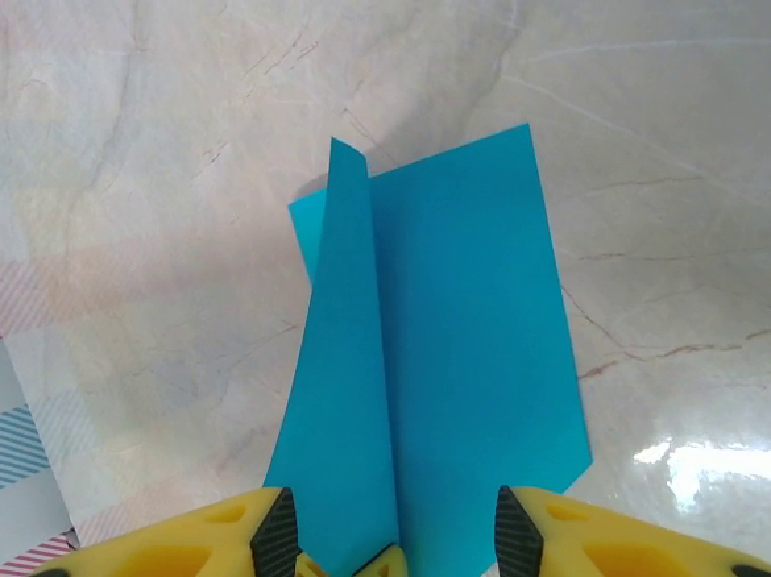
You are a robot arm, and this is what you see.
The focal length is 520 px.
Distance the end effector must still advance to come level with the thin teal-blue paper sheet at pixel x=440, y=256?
That'd be 8.3 centimeters.

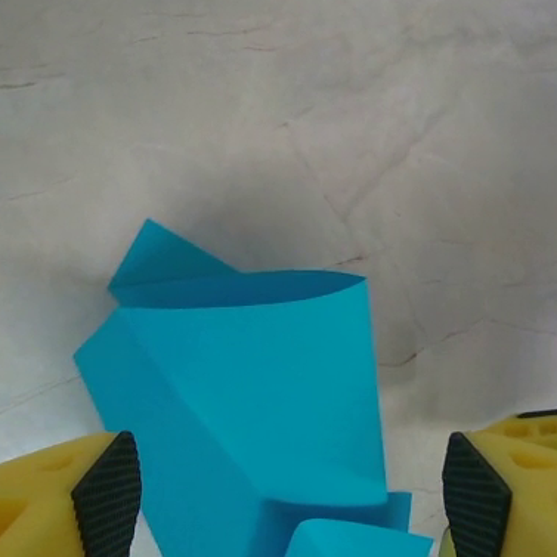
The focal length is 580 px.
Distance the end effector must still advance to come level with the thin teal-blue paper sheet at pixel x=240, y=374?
That'd be 6.0 centimeters.

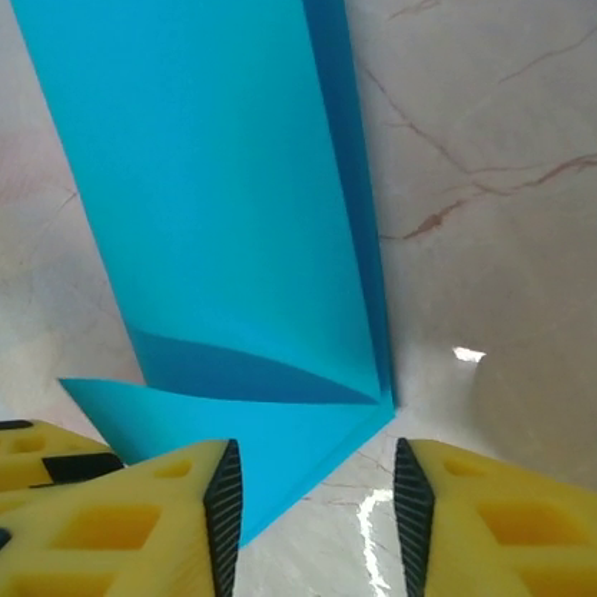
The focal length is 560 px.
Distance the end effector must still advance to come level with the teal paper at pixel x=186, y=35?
That'd be 4.5 centimeters.

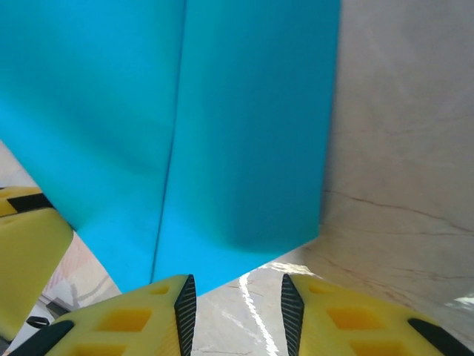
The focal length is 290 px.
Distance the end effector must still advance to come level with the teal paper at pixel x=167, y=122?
That'd be 1.7 centimeters.

